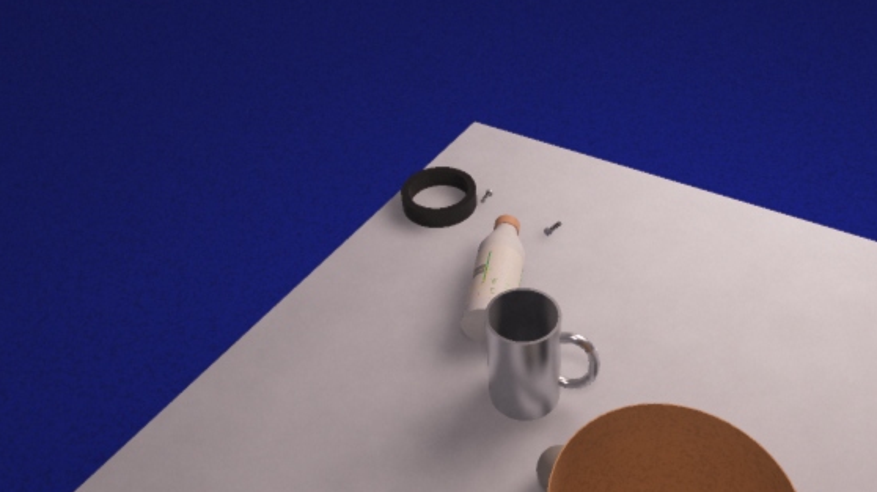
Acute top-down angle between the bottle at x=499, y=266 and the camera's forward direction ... 16°
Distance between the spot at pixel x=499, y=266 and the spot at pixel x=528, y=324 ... 4 inches
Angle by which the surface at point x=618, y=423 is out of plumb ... 1°
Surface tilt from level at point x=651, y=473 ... 77°
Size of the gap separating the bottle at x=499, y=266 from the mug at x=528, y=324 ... 1 inch
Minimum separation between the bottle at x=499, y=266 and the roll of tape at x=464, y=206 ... 2 inches
